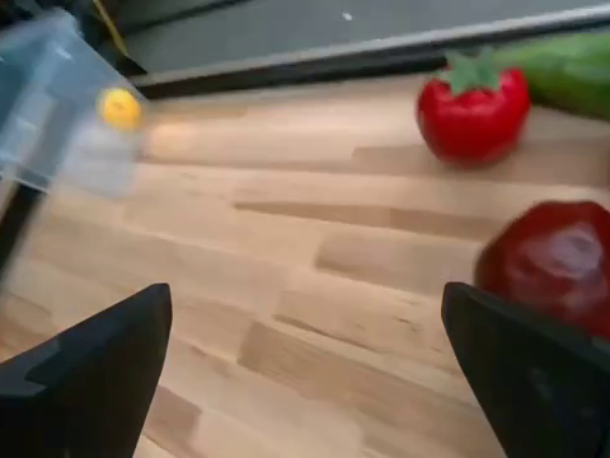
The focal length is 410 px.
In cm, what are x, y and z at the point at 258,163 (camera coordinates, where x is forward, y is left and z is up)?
(41.4, 4.7, 6.6)

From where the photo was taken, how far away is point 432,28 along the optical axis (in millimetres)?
387

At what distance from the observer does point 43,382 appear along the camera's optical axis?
5.6 centimetres

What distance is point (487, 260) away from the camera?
22.6cm

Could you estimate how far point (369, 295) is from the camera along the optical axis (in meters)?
0.307

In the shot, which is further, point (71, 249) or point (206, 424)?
point (71, 249)

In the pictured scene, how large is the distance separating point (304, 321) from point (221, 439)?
0.114 m

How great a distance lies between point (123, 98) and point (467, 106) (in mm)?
408

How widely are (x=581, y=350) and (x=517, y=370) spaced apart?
14mm

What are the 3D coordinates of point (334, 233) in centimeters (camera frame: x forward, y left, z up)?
(34.1, -2.4, -0.4)

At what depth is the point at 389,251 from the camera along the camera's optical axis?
0.312m

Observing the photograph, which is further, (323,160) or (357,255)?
(323,160)

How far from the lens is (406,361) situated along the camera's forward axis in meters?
0.277

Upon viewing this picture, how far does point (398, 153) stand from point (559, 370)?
0.282m

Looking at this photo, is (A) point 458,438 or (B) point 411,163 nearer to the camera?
(A) point 458,438

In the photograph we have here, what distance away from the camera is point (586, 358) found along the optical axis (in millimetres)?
69

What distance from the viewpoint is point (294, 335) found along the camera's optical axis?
0.324m

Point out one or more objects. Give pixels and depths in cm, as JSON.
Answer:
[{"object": "dark red apple", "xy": [573, 270], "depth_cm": 19.0}, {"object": "tomato", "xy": [473, 108], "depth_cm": 25.8}, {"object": "cucumber", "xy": [599, 66], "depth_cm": 25.2}]
